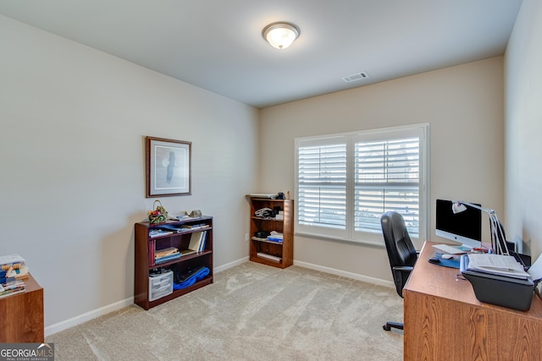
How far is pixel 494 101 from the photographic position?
105 inches

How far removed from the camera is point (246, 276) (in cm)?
362

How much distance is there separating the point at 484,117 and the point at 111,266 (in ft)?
13.8

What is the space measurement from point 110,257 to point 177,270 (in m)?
0.82

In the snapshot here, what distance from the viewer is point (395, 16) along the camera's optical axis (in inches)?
79.9

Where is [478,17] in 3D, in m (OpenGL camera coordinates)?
(1.62, 1.28, -2.03)

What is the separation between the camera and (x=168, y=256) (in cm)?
296

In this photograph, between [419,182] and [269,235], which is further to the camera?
[269,235]

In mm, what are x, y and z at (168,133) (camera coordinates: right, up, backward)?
(-1278, 589, -3221)

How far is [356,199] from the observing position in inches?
139

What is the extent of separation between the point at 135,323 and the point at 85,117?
203 centimetres

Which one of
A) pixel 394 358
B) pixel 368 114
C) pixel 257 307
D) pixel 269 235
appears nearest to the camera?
pixel 394 358

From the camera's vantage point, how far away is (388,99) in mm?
3309

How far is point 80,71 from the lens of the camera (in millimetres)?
2490

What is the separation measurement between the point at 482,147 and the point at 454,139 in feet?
0.88

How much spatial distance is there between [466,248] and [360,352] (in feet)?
4.15

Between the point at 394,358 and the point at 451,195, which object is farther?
the point at 451,195

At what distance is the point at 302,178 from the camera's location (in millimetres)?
4070

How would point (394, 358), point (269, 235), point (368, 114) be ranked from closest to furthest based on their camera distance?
point (394, 358), point (368, 114), point (269, 235)

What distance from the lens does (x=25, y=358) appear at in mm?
1563

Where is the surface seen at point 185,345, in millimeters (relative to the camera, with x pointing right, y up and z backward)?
(-701, -1347, -2115)

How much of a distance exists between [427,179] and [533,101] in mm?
1537

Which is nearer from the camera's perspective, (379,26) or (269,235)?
(379,26)
